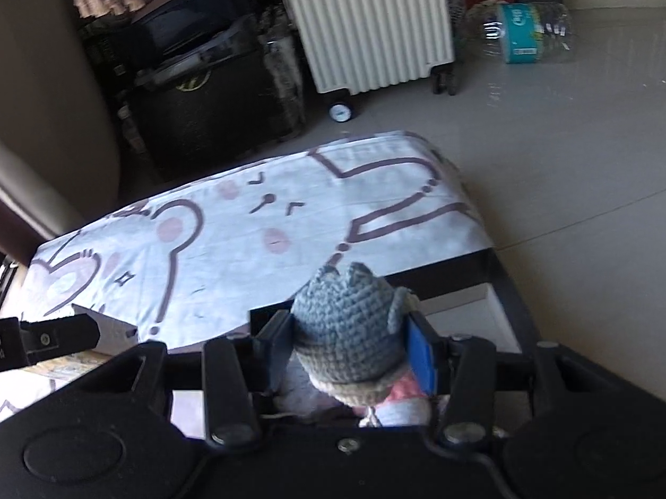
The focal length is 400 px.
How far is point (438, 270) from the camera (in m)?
0.301
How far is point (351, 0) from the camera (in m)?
0.760
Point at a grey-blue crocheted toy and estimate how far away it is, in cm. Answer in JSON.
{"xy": [348, 317], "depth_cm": 12.6}
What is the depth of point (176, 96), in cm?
78.1
